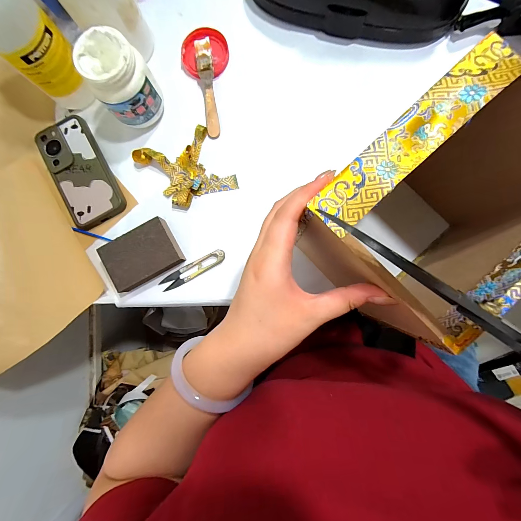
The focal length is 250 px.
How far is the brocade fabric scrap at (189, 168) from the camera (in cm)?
36.4
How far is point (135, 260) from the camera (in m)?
0.340
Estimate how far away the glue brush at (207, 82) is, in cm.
36.8
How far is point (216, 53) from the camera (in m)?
0.368
